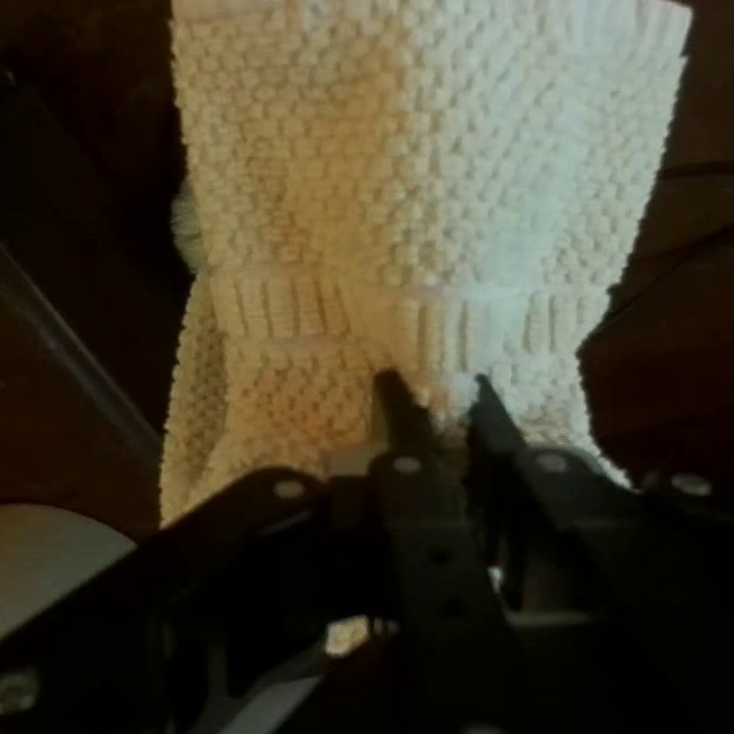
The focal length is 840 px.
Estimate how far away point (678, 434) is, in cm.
49.4
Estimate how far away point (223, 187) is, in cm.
17.3
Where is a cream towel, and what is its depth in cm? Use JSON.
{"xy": [426, 76], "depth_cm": 15.2}
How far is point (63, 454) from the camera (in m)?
0.419
